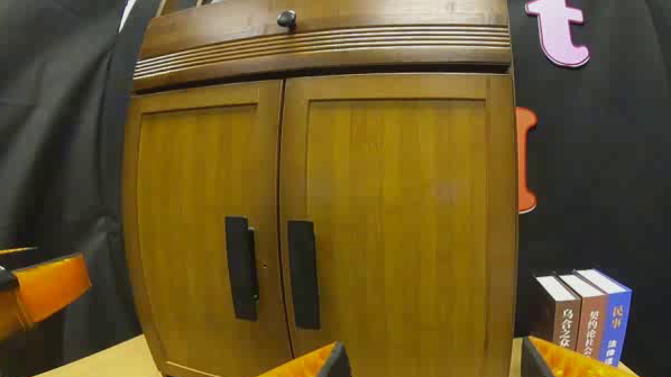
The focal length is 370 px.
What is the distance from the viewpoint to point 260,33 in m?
0.47

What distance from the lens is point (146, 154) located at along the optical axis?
0.51 meters

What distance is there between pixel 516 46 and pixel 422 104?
0.69 m

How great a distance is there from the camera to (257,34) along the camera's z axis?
467mm

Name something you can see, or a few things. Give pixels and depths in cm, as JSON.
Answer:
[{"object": "brown wooden shoe cabinet", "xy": [331, 214], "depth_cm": 43.0}, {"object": "round dark knob", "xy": [286, 19], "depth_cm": 43.6}]

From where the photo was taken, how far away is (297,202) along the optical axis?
442 millimetres

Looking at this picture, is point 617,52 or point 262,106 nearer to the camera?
point 262,106

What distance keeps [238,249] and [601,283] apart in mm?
541

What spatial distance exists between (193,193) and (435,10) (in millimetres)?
434

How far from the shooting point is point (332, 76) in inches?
16.82

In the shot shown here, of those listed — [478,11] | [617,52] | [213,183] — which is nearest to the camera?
[478,11]

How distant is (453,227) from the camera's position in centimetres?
38.8

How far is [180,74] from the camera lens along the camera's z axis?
19.43 inches

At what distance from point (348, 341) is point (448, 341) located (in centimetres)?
12.9

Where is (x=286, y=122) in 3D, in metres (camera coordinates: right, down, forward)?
(-0.064, -0.092, 0.446)

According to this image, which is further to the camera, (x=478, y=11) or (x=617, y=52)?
(x=617, y=52)

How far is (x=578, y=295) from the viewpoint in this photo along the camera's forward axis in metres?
0.41

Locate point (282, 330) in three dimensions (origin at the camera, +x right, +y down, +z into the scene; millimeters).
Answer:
(-84, 221, 464)
